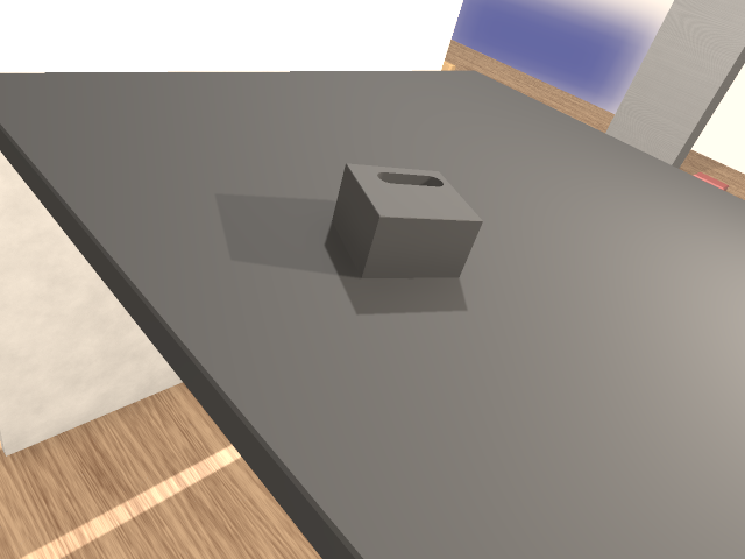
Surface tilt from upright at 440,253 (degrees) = 0
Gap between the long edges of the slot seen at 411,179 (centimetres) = 2.0
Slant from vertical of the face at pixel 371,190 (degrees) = 89
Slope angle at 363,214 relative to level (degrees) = 90
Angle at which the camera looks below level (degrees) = 34
